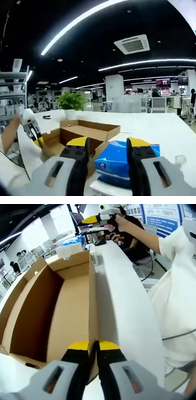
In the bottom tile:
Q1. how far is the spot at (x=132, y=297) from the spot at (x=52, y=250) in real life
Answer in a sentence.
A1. I'd say 386.3 centimeters.

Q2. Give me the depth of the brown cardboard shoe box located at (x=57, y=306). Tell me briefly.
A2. Looks like 23.3 centimeters.

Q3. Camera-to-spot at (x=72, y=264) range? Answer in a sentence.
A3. That's 25.6 centimeters.

